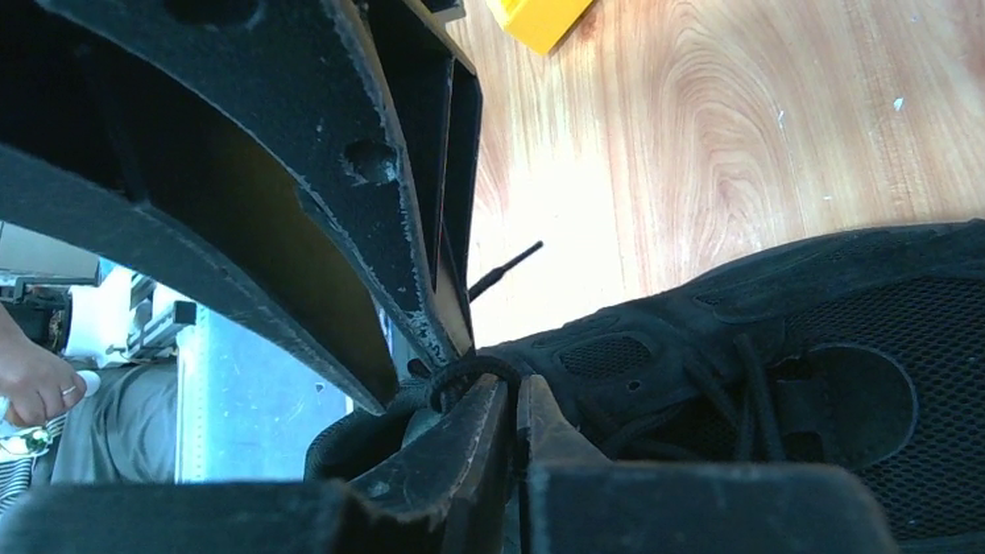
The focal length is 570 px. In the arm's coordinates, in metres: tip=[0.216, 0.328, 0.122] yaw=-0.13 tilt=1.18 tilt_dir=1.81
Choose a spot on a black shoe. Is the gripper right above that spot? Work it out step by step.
Black shoe: at (882, 352)
Spot straight below the gripper: (575, 384)
Gap right in the image ≈ 0.078 m
Gap up in the image ≈ 0.004 m
Image right, in the arm's axes = (cos(yaw), sin(yaw)) = (cos(-0.13), sin(-0.13)) = (0.992, -0.130)
Image up, in the arm's axes = (-sin(yaw), cos(yaw)) = (0.130, 0.992)
Move = gap right × image right + gap up × image up = 0.078 × (0.992, -0.130) + 0.004 × (0.130, 0.992) = (0.078, -0.006) m
Target = tip + move = (0.216, 0.328) + (0.078, -0.006) = (0.294, 0.322) m
Length of the move = √(0.078² + (-0.006)²) = 0.078 m
Lined up (within 0.02 m)? 0.078 ≥ 0.02, so no
